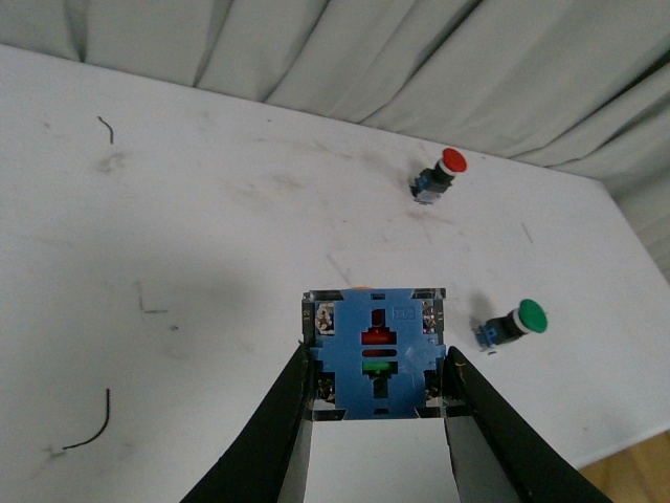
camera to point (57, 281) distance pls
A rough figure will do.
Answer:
About 306 millimetres.
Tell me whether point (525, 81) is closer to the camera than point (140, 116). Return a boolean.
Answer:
False
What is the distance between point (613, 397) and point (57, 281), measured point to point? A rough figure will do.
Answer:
About 639 millimetres.
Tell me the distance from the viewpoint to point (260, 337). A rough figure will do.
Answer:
About 358 millimetres.
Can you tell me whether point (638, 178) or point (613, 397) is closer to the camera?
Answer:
Point (613, 397).
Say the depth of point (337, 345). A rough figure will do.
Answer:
About 93 millimetres.
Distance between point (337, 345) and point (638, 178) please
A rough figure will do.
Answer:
About 983 millimetres.
